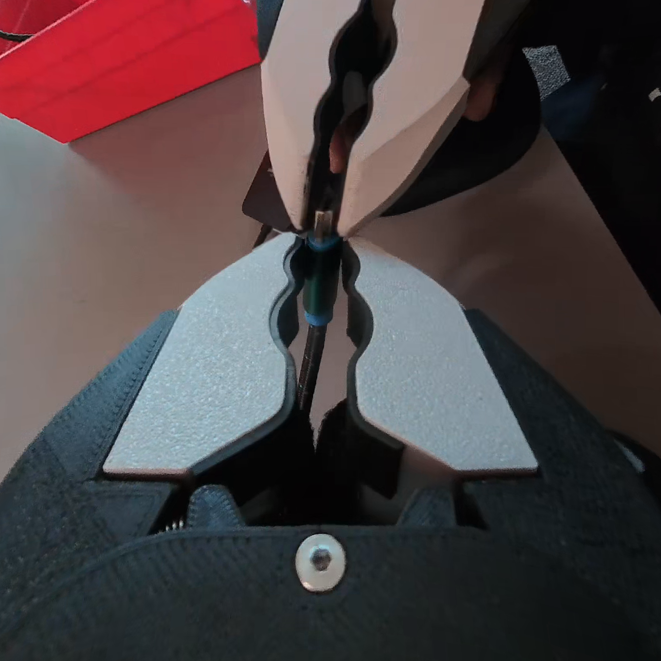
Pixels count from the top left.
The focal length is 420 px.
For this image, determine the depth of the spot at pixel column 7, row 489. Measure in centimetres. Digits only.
6.4
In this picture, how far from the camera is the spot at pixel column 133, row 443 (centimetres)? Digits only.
7.0
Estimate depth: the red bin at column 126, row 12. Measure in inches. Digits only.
10.8
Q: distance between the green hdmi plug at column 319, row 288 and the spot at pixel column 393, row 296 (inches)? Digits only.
1.6
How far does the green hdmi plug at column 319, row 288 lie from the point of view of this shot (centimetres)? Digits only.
13.4
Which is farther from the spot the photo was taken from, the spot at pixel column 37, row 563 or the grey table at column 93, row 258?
grey table at column 93, row 258
